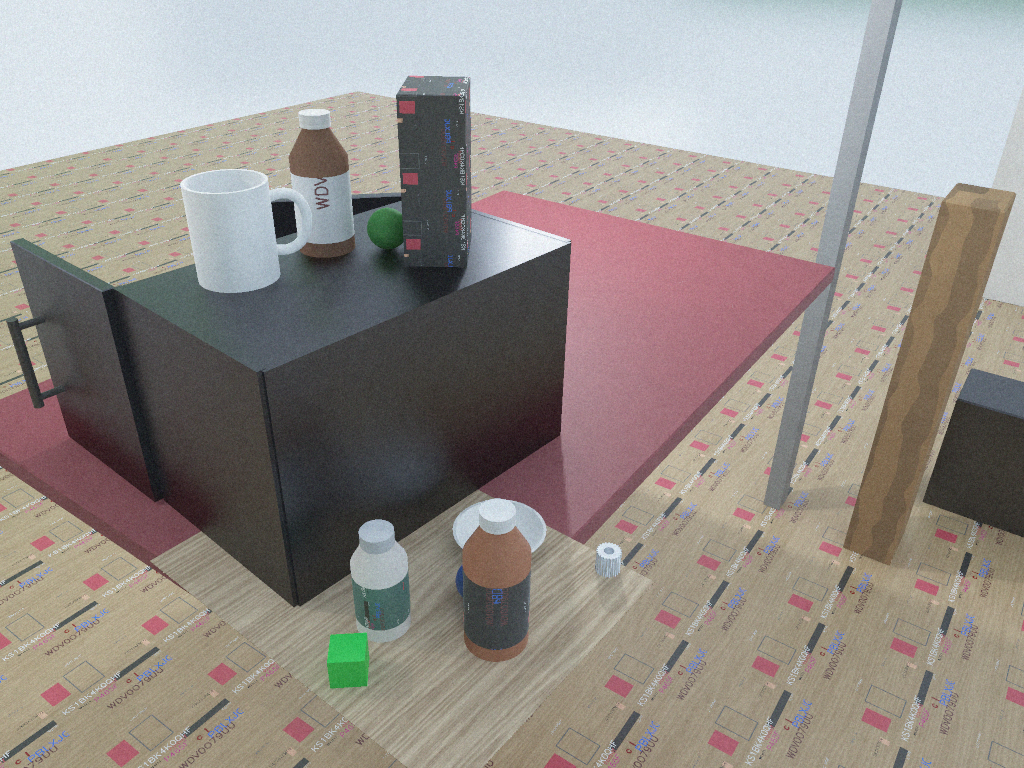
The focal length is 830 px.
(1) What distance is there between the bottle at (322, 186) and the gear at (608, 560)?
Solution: 461 millimeters
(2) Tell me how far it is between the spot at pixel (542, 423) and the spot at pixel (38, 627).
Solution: 1413 millimeters
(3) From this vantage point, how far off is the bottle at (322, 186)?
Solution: 821 millimeters
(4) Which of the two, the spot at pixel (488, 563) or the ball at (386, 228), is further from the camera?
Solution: the ball at (386, 228)
